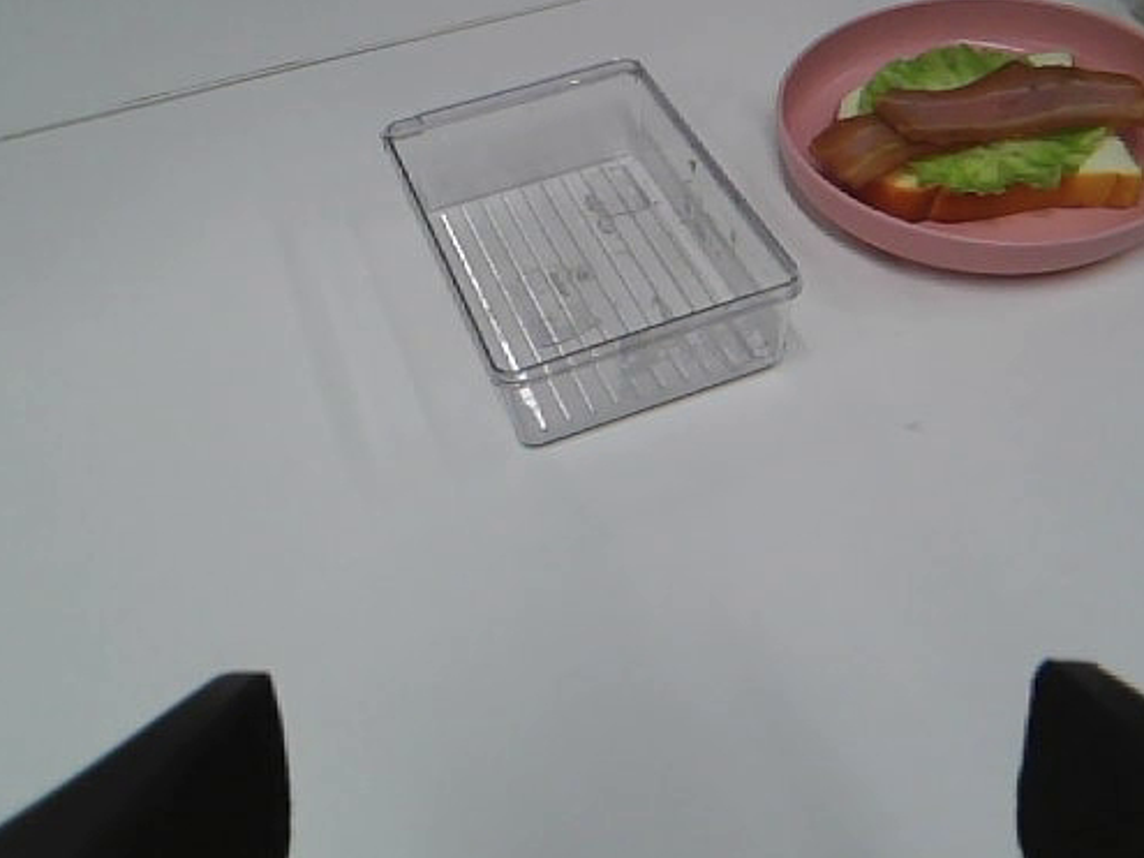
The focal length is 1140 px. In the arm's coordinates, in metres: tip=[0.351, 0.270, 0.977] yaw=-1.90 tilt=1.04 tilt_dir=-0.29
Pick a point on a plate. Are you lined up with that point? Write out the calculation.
Plate: pixel (1048, 241)
Spot straight below the gripper: below the image
Gap right in the image: about 0.164 m
Gap up in the image: about 0.332 m
Image right, in the arm's axes = (cos(yaw), sin(yaw)) = (cos(-1.90), sin(-1.90)) = (-0.323, -0.946)
Image up, in the arm's axes = (-sin(yaw), cos(yaw)) = (0.946, -0.323)
Move = gap right * image right + gap up * image up = 0.164 * (-0.323, -0.946) + 0.332 * (0.946, -0.323) = (0.261, -0.262) m
Goal = tip + move = (0.351, 0.270) + (0.261, -0.262) = (0.612, 0.008) m
Length of the move = sqrt(0.261^2 + (-0.262)^2) = 0.370 m
Lined up (within 0.02 m)? 0.370 >= 0.02, so no
